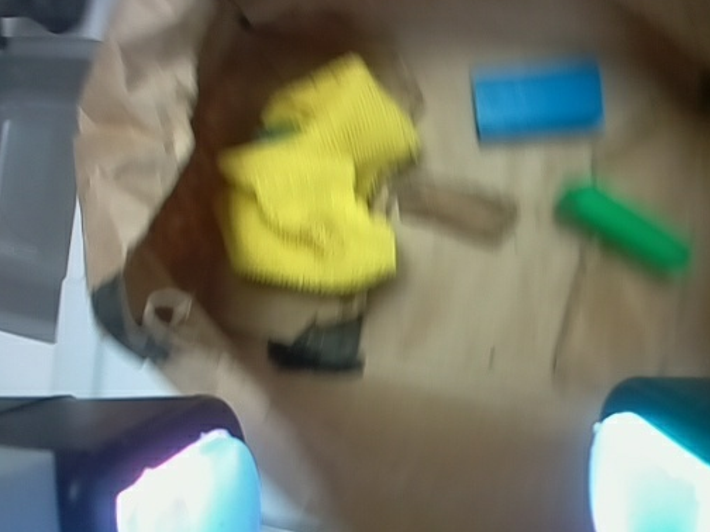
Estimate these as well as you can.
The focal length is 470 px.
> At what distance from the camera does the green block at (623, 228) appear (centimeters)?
20.3 cm
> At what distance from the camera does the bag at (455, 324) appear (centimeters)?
23.7 cm
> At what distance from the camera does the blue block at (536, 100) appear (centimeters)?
22.0 cm
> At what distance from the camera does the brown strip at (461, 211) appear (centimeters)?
22.7 cm
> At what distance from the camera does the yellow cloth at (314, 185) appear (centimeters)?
18.6 cm
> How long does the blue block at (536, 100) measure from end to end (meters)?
0.062 m
